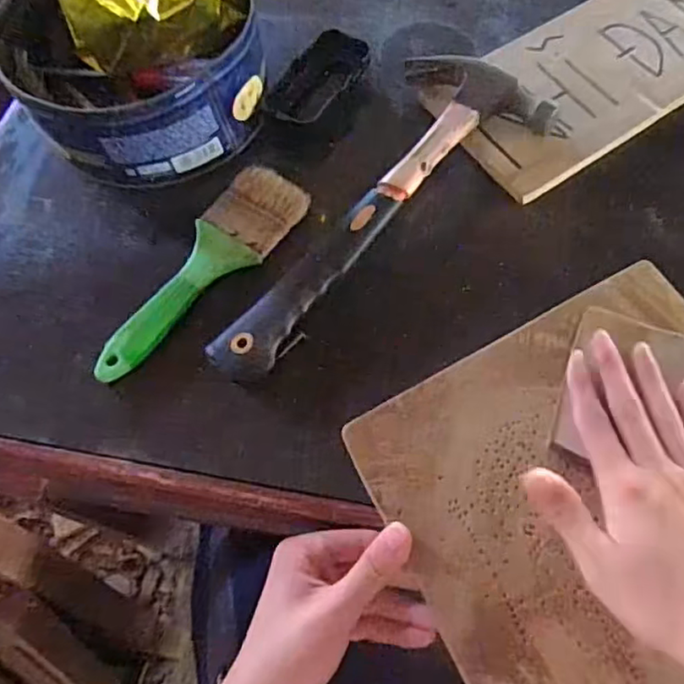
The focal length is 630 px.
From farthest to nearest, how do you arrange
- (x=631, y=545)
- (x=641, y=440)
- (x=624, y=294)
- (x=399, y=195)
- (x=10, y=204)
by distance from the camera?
(x=10, y=204) → (x=399, y=195) → (x=624, y=294) → (x=641, y=440) → (x=631, y=545)

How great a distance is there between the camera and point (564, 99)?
510 millimetres

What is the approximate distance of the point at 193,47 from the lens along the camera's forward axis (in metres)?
0.488

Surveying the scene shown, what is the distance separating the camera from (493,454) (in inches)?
15.46

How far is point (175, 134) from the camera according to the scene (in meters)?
0.481

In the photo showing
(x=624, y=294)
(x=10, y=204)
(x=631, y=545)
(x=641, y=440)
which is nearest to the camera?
(x=631, y=545)

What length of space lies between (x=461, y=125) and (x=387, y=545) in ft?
1.049

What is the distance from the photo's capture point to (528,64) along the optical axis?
52.9cm

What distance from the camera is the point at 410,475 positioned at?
393 mm

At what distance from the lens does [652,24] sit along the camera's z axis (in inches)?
21.01

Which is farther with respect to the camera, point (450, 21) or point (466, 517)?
point (450, 21)

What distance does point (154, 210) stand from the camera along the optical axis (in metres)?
0.512

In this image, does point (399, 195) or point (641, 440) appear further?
point (399, 195)

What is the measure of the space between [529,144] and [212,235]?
26.5 cm

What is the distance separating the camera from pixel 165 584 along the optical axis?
104.5 centimetres

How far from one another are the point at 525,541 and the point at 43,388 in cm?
34.2

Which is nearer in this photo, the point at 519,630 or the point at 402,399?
the point at 519,630

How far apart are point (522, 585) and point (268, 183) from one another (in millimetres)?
338

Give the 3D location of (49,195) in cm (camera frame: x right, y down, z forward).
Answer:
(-23.0, -11.8, 52.1)

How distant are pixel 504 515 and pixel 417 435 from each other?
7.2 centimetres

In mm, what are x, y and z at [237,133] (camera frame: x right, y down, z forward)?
(-84, -171, 513)

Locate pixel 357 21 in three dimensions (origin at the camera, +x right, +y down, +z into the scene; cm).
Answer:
(1.5, -30.4, 57.5)

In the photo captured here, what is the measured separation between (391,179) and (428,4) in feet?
0.763
